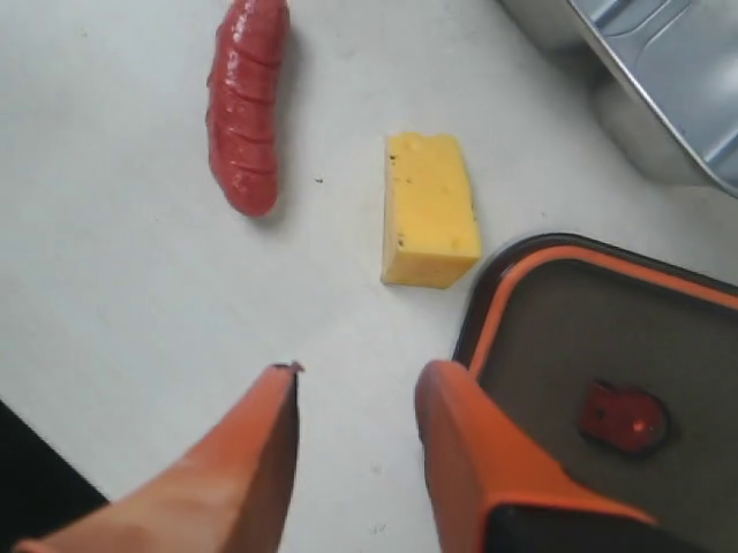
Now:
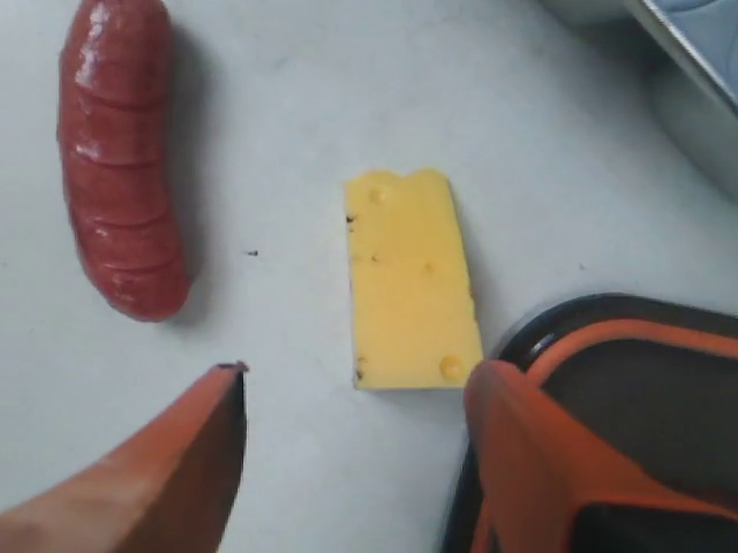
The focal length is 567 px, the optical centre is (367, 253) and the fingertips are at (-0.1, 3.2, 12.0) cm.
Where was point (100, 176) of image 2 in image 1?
[238, 103]
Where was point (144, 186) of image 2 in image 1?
[262, 115]
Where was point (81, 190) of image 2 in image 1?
[224, 110]
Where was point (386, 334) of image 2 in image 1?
[417, 222]
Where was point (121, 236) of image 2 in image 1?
[245, 145]
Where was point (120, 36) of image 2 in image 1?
[262, 17]
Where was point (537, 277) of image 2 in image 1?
[513, 217]
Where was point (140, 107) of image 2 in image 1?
[267, 64]
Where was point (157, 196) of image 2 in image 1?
[269, 125]
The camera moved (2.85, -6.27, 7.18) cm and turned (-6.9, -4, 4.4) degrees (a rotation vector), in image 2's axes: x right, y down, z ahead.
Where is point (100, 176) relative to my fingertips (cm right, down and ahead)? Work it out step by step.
In image 1: (238, 103)
Lens distortion: small
Without the rotation = (238, 103) rotated by (6.9, 4, -4.4) degrees = (261, 39)
Shift in x = 261 - 100 = 161 px
Pixels from centre = 261 - 367 = -106 px
Depth = (focal length * move right - pixels from centre * move ahead) / shift = (567 * 2.85 - (-106) * 7.18) / 161 = (1615.95 - (-761.08)) / 161 = 2377.03 / 161 = 14.8 cm
Right of the camera = (x - centre x) * depth / focal length = (100 - 367) * 14.8 / 567 = -7.0 cm
Down from the camera = (y - centre y) * depth / focal length = (176 - 253) * 14.8 / 567 = -2.0 cm
From the fingertips = (right, down, depth) - fingertips = (-7.0, -2.0, 14.8) - (-0.1, 3.2, 12.0) = (-6.9, -5.2, 2.8) cm
If I closed now, would that point be between the fingertips? no
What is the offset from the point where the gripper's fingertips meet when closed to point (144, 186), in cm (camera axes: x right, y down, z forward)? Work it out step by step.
In image 1: (262, 115)
Lens distortion: small
Without the rotation = (262, 115) rotated by (6.9, 4, -4.4) degrees = (286, 50)
Shift in x = 286 - 144 = 142 px
Pixels from centre = 286 - 367 = -81 px
Depth = (focal length * move right - pixels from centre * move ahead) / shift = (567 * 2.85 - (-81) * 7.18) / 142 = (1615.95 - (-581.58)) / 142 = 2197.53 / 142 = 15.5 cm
Right of the camera = (x - centre x) * depth / focal length = (144 - 367) * 15.5 / 567 = -6.1 cm
Down from the camera = (y - centre y) * depth / focal length = (186 - 253) * 15.5 / 567 = -1.8 cm
From the fingertips = (right, down, depth) - fingertips = (-6.1, -1.8, 15.5) - (-0.1, 3.2, 12.0) = (-6.0, -5.0, 3.5) cm
If I closed now, would that point be between the fingertips? no
